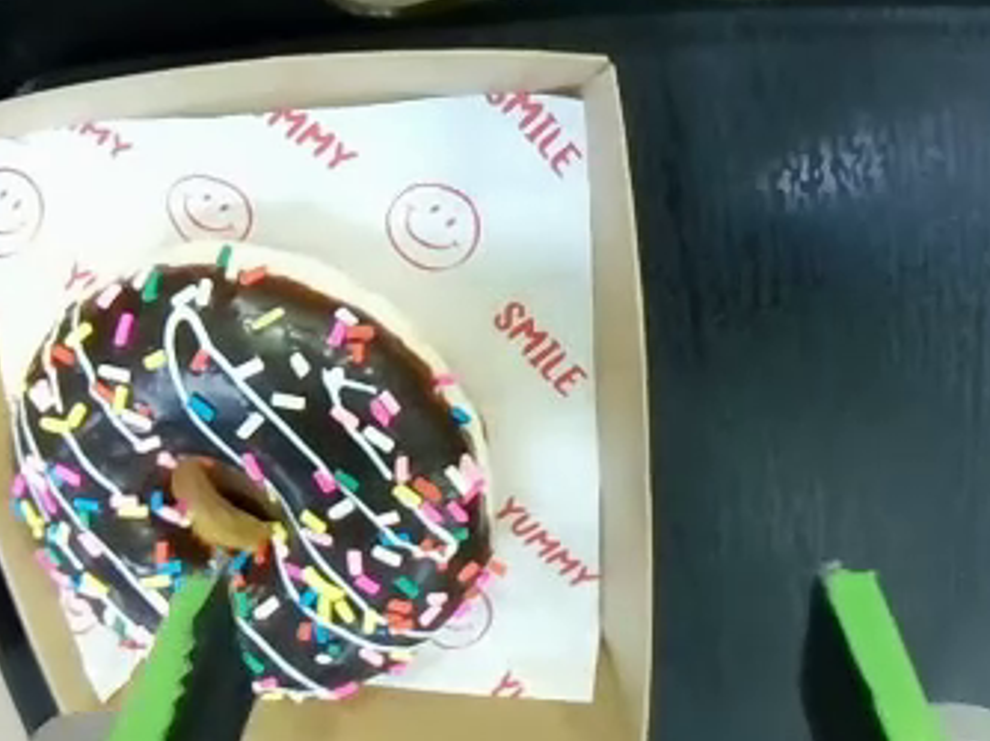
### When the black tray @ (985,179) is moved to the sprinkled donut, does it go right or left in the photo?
Left

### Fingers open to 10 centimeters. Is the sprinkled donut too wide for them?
No

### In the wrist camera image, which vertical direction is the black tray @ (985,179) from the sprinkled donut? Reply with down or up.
Up

